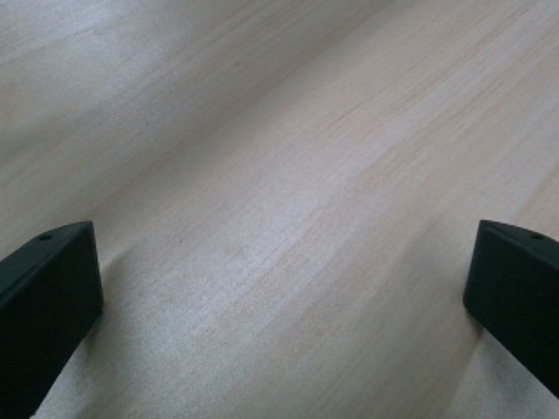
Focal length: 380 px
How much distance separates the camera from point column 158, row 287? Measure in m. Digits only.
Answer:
0.128
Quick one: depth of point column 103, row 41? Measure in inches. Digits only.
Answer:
6.9
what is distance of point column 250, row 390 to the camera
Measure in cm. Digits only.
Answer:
11.7
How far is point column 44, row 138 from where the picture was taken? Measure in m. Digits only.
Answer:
0.148
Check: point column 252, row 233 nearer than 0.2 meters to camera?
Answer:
yes
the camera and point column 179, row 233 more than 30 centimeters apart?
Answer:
no
